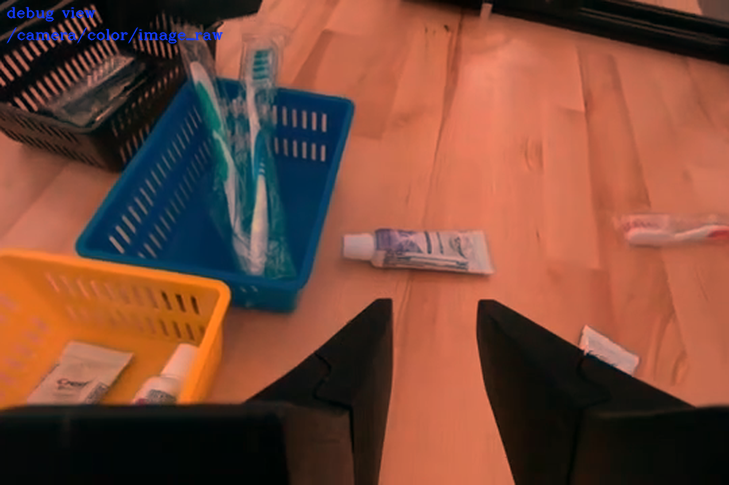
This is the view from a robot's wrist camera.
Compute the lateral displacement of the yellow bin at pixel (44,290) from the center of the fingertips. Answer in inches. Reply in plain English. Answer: Approximately 7.2 inches left.
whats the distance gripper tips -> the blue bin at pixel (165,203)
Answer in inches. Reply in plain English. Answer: I estimate 8.9 inches.
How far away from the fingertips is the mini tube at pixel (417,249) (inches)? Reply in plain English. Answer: 6.8 inches from the fingertips.
